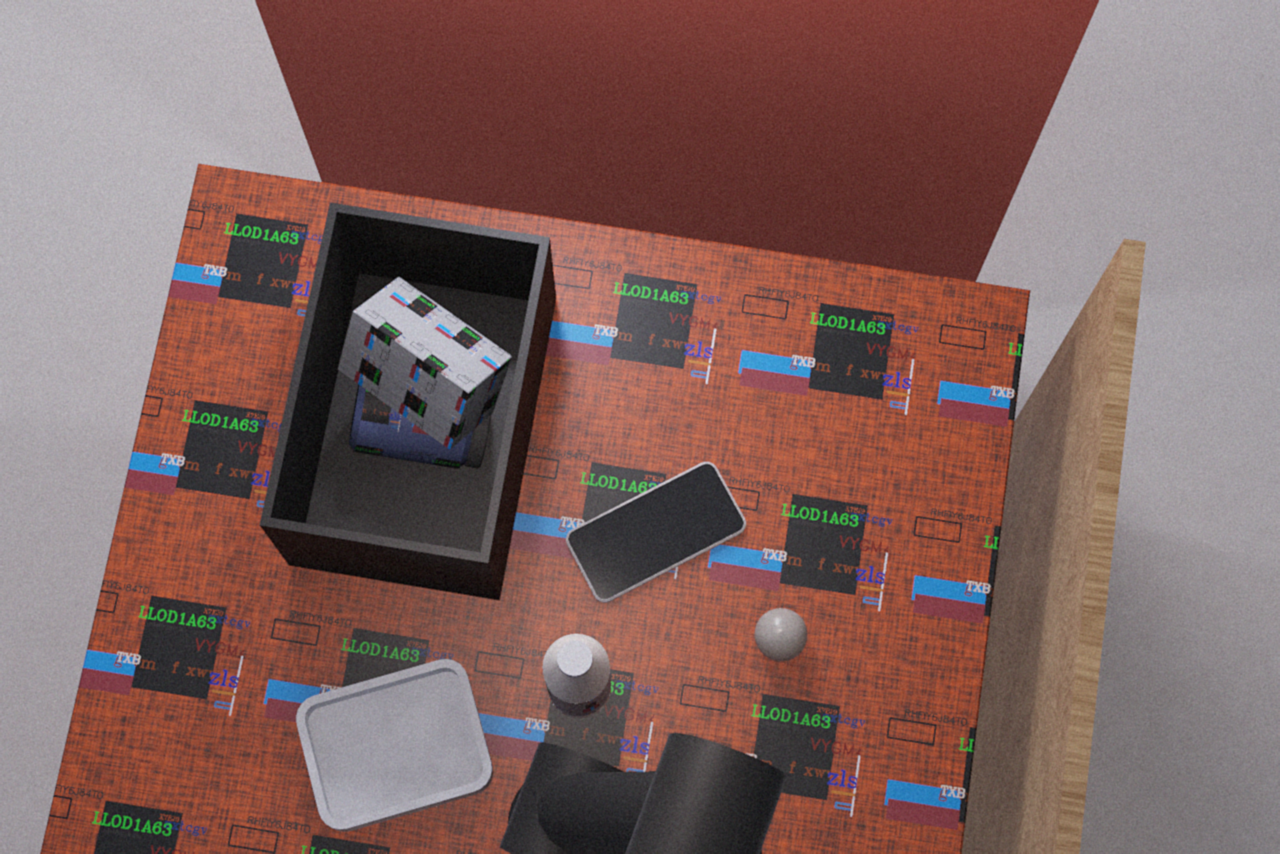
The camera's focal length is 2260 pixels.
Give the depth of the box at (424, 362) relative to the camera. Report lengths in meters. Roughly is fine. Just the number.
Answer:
2.0
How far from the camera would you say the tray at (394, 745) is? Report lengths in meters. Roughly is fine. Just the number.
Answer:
2.1
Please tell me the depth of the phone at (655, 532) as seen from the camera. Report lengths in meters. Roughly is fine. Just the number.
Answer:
2.1
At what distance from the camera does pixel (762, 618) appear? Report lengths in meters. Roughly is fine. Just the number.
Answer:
2.1
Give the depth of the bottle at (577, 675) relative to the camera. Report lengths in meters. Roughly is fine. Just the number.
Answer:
1.9
